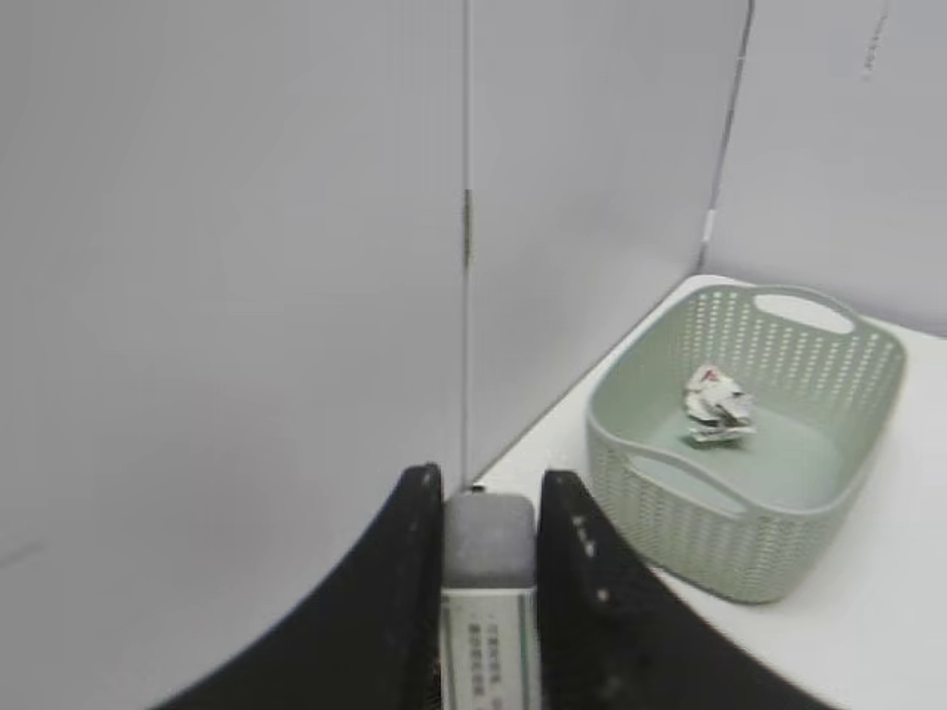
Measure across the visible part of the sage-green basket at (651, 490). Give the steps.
Physical size ≈ 15.3 cm
Opposite edges: (611, 365), (858, 489)
Size in the image = √((858 - 611)² + (489 - 365)²) = 276 px
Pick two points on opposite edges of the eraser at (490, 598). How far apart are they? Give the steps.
Physical size ≈ 1.3 cm
Opposite edges: (441, 598), (534, 598)
Size in the image = 534 - 441 = 93 px
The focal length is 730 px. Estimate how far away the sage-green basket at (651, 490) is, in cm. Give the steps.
Depth = focal length × physical size / size in the image = 730 × 15.3 / 276 = 40.5 cm
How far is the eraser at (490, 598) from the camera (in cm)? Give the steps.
Depth = focal length × physical size / size in the image = 730 × 1.3 / 93 = 10.2 cm
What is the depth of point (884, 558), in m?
0.444
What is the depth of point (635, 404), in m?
0.502
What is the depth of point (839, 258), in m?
0.677
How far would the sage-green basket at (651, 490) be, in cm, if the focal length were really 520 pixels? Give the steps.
Depth = focal length × physical size / size in the image = 520 × 15.3 / 276 = 28.8 cm
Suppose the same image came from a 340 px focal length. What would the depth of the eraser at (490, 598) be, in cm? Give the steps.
Depth = focal length × physical size / size in the image = 340 × 1.3 / 93 = 4.8 cm
